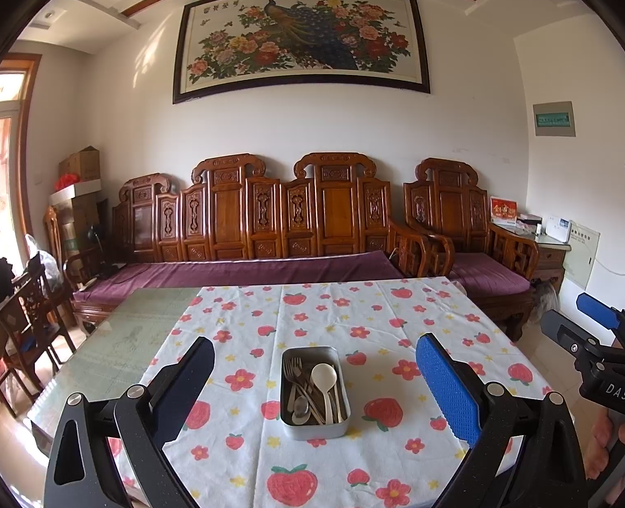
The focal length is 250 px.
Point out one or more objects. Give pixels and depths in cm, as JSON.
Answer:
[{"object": "steel spoon", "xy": [301, 410], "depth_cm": 40.9}, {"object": "flowered tablecloth", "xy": [340, 316], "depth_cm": 74.7}, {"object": "white plastic spoon", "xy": [324, 377], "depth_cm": 48.4}, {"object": "grey metal tin", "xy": [315, 428], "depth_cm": 34.3}, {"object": "carved wooden sofa", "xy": [254, 234], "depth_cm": 157.2}]

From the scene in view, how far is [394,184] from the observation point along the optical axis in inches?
62.67

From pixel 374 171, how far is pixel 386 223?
1.140ft

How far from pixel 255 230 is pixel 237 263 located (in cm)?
24.0

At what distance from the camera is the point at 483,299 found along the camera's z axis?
1.026 meters

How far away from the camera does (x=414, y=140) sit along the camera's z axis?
149.8 cm

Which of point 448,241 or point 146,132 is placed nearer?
point 448,241

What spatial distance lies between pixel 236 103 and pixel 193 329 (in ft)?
4.764

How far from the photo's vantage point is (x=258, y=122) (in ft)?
4.814

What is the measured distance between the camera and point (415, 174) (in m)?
1.566

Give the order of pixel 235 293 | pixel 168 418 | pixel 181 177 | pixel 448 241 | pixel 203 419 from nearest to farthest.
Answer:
pixel 168 418 < pixel 203 419 < pixel 235 293 < pixel 448 241 < pixel 181 177

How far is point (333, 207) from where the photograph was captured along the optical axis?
1.560 metres

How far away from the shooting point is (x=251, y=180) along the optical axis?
5.047 ft

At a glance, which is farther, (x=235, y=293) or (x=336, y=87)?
(x=336, y=87)

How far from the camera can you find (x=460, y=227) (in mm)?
1554

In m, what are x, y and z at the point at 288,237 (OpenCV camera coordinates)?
(-0.153, -0.104, 1.575)

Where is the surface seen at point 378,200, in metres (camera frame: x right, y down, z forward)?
(0.422, -0.345, 1.554)

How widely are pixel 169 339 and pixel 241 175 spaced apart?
117.8cm
